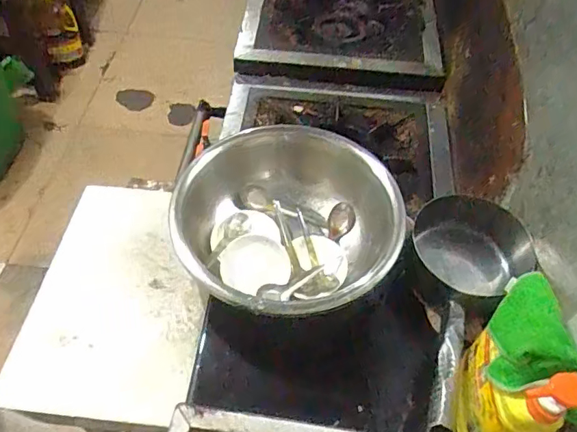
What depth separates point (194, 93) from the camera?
6.008 ft

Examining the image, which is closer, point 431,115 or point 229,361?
point 229,361

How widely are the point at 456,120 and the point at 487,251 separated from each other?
69.8 centimetres

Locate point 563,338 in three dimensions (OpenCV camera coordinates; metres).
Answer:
(0.282, 0.125, 0.527)

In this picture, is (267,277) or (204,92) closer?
(267,277)

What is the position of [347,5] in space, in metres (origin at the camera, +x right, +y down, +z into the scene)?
(0.200, -0.716, 1.743)

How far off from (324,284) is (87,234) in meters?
0.51

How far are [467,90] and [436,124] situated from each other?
0.405 ft

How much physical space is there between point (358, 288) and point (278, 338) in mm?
198

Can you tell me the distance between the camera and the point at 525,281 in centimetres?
60.5

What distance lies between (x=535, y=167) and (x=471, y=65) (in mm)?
704

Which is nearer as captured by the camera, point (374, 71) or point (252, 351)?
point (252, 351)

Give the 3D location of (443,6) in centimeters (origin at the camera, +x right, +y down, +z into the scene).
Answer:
(43.9, -59.5, 145.9)

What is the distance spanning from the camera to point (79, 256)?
1.01 meters

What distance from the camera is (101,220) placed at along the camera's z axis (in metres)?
1.01

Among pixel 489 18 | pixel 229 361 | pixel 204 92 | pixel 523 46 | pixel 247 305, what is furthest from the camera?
pixel 204 92

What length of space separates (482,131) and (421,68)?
0.835ft

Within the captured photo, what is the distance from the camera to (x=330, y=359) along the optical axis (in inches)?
33.41

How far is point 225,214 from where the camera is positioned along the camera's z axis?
887 mm

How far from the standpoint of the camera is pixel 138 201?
3.209 feet

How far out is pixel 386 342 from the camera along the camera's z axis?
847 millimetres

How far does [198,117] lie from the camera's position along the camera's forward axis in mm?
1593

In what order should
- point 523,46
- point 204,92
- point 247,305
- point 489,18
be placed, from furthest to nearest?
1. point 204,92
2. point 489,18
3. point 523,46
4. point 247,305
